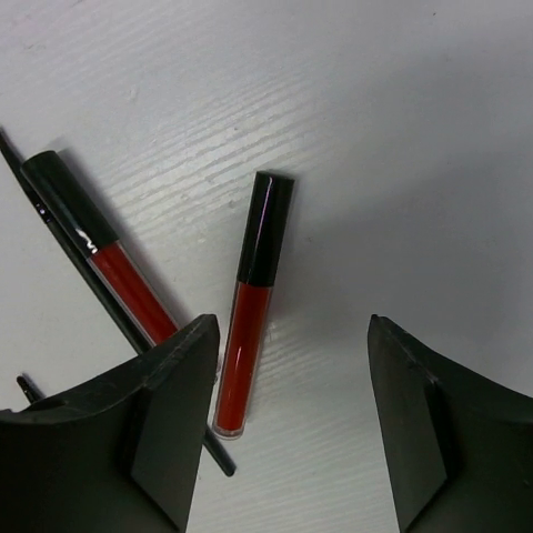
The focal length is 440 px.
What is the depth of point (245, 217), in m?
0.154
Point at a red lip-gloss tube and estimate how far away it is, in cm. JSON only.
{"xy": [271, 194], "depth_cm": 14.2}
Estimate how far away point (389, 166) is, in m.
0.145
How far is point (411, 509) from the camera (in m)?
0.096
